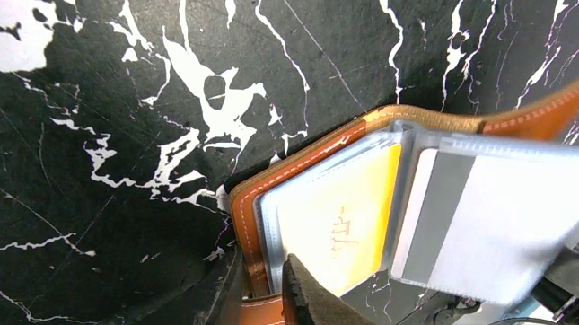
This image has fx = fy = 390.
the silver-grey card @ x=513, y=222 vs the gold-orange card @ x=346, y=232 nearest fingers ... The gold-orange card
